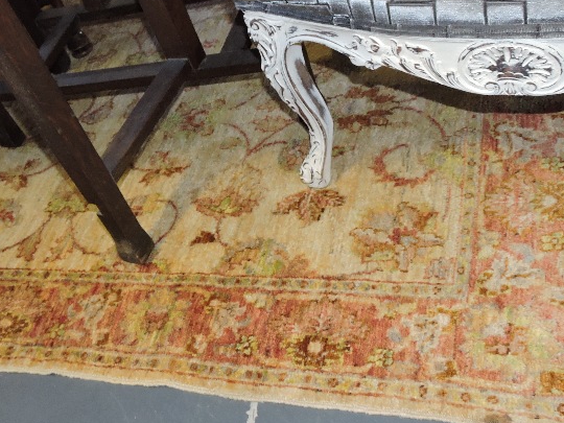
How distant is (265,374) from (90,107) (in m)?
1.01

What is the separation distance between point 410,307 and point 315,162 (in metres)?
0.36

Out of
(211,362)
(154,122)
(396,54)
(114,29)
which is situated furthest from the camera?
(114,29)

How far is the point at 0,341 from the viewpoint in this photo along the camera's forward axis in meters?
1.38

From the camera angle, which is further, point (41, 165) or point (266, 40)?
point (41, 165)

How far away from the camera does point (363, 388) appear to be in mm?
1162

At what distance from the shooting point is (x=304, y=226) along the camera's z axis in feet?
4.64

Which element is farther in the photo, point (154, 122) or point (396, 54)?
point (154, 122)

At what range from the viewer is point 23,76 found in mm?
1102

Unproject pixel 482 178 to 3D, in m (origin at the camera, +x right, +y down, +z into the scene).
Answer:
(0.37, -0.06, 1.41)

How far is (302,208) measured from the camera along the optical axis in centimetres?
145

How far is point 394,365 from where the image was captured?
1.18 m

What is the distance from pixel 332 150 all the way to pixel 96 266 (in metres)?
0.55

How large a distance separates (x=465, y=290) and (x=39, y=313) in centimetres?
81

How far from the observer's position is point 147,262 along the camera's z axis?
1435mm

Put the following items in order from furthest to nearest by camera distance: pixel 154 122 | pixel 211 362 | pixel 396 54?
pixel 154 122
pixel 211 362
pixel 396 54

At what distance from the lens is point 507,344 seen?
3.82ft

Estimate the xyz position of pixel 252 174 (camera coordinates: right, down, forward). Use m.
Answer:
(-0.07, -0.08, 1.55)

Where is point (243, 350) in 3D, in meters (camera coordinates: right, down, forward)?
(-0.07, 0.24, 1.25)

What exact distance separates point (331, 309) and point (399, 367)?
157 millimetres

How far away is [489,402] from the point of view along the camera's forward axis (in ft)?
3.63

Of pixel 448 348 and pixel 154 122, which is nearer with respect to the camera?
pixel 448 348

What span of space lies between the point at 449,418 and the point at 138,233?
665 mm
